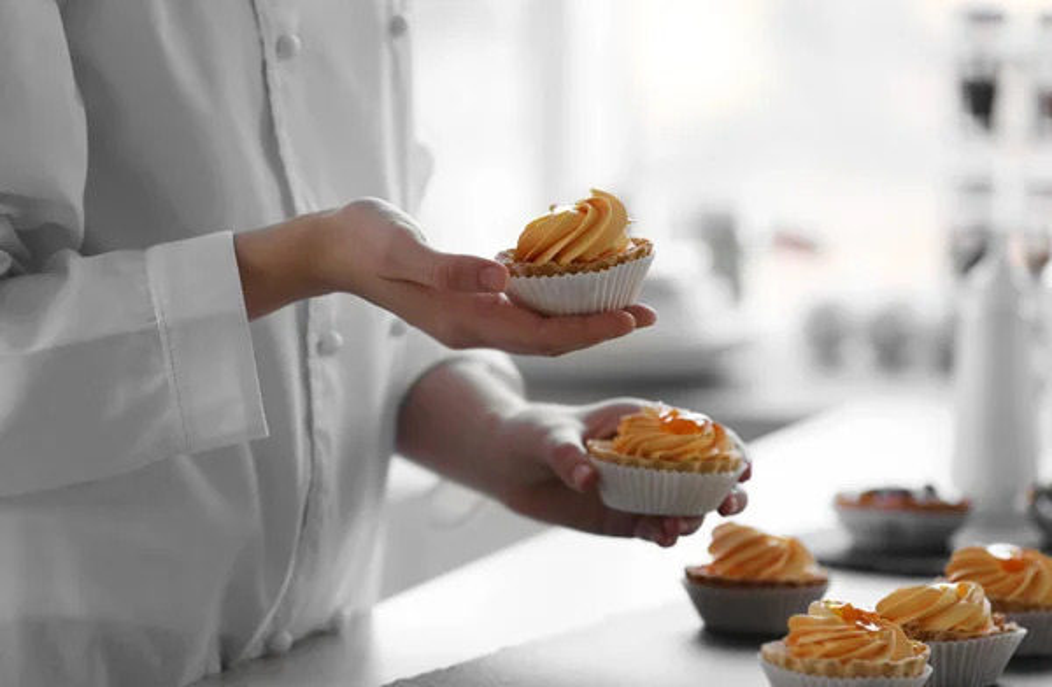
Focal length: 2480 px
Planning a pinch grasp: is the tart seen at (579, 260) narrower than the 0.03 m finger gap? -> no
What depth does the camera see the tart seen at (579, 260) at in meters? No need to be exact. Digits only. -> 1.2
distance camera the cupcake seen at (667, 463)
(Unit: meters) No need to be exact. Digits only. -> 1.2
